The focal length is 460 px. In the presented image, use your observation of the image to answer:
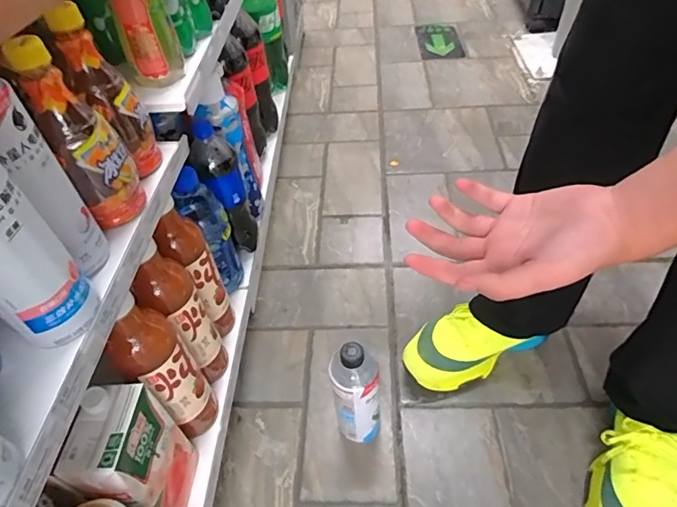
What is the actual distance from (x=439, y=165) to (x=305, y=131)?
401mm

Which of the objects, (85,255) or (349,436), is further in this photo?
(349,436)

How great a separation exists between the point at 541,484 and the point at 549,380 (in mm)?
176

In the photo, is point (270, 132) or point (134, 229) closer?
point (134, 229)

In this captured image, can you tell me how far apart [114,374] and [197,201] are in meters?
0.283

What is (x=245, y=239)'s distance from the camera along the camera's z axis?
2.805 feet

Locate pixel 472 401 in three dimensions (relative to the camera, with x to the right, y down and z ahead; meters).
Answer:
(0.216, 0.238, 0.741)

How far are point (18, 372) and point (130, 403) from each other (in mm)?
122

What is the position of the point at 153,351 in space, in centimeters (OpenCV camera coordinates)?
(-20.7, 11.0, 51.5)

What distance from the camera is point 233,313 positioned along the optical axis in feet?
2.519

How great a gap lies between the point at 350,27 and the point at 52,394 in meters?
1.758

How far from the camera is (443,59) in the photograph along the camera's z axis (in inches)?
61.03

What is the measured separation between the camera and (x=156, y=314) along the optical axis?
538mm

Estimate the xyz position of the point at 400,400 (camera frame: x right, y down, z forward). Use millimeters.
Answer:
(102, 240, 753)

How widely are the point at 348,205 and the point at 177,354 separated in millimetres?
639

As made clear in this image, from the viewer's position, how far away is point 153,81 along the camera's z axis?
23.36 inches

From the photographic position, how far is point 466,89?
1410mm

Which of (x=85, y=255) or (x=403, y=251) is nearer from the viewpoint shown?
(x=85, y=255)

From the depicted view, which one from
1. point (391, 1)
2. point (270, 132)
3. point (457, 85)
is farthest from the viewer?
point (391, 1)

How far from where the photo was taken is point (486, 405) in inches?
29.01

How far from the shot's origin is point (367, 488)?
66.4 centimetres

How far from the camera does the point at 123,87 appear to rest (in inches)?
18.97

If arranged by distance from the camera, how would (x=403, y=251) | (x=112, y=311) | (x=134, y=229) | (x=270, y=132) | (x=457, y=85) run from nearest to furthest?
1. (x=112, y=311)
2. (x=134, y=229)
3. (x=403, y=251)
4. (x=270, y=132)
5. (x=457, y=85)
